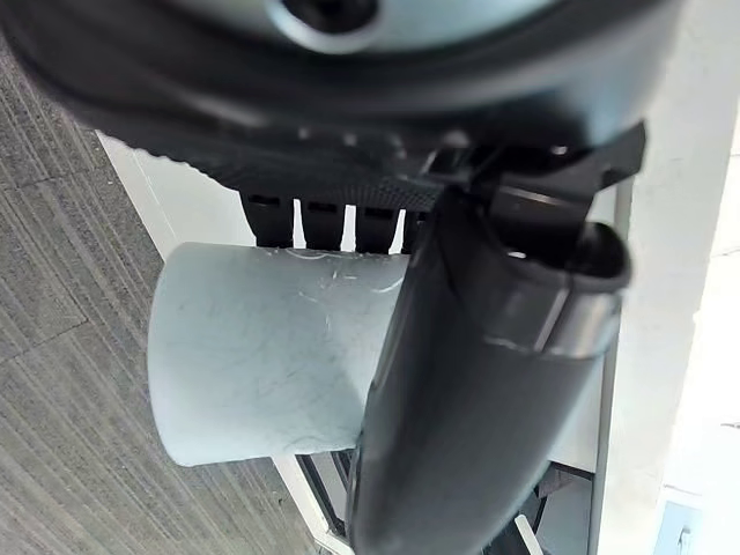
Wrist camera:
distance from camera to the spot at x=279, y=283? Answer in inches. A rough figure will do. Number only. 4
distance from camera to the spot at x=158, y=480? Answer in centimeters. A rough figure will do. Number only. 73
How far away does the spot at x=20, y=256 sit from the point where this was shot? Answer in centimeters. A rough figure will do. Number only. 55
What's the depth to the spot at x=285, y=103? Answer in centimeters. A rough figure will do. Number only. 4
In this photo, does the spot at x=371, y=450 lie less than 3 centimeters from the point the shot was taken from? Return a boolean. false
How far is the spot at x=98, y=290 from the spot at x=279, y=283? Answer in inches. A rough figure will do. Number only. 28
